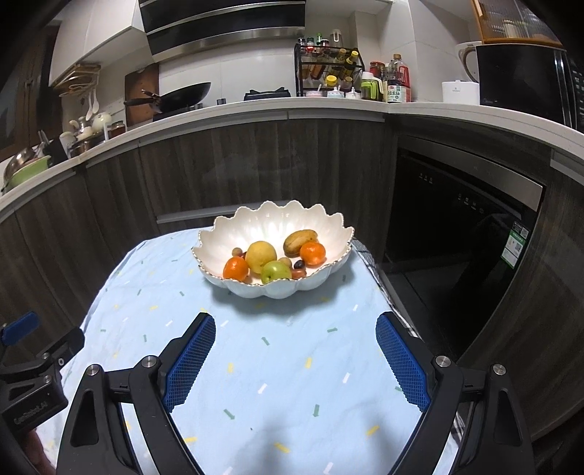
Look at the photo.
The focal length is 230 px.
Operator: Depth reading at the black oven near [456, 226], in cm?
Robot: about 47.6 cm
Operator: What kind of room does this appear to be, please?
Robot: A kitchen
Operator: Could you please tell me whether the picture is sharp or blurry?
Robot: Mostly sharp and clear
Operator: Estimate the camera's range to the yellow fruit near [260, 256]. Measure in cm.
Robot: about 36.3 cm
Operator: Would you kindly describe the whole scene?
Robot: A white, wavy-edged bowl holding fruit and other rounded items sits on a pale blue patterned cloth. Black gripper parts with blue ridged pads reach in from the bottom of the view. Behind them, a curved counter with dark wood-look panels holds a pan, bottles and other cooking items.
